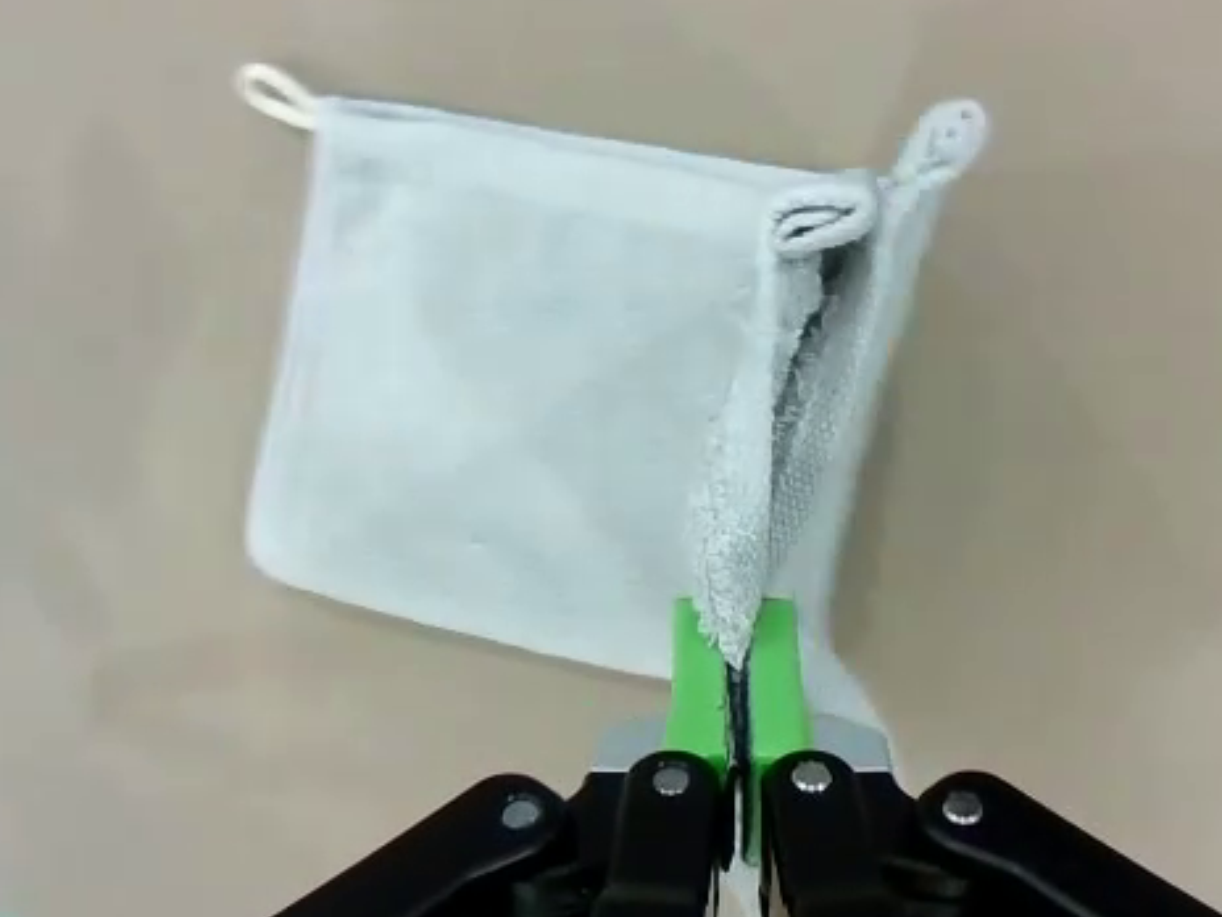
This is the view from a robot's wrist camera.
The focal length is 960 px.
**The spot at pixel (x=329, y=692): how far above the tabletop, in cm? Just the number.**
0.0

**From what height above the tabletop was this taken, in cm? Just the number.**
31.1

